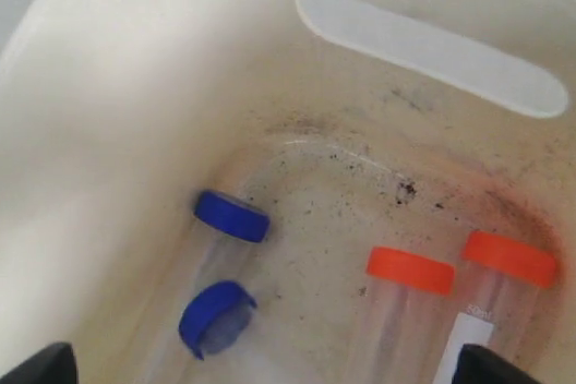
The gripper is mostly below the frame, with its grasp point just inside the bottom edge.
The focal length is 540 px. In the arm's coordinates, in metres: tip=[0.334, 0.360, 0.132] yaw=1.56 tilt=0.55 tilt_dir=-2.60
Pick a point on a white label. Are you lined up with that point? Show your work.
White label: pixel (447, 371)
Going straight down, the gripper lands at: (350, 341)
Offset right in the image ≈ 0.038 m
Offset up in the image ≈ 0.004 m
Image right, in the arm's axes = (cos(yaw), sin(yaw)) = (cos(1.56), sin(1.56)) = (0.011, 1.000)
Image up, in the arm's axes = (-sin(yaw), cos(yaw)) = (-1.000, 0.011)
Move = offset right × image right + offset up × image up = 0.038 × (0.011, 1.000) + 0.004 × (-1.000, 0.011) = (-0.004, 0.038) m
New position = tip + move = (0.334, 0.360) + (-0.004, 0.038) = (0.330, 0.398) m
Length of the move = √((-0.004)² + 0.038²) = 0.038 m
Lined up (within 0.02 m)? 0.038 ≥ 0.02, so no
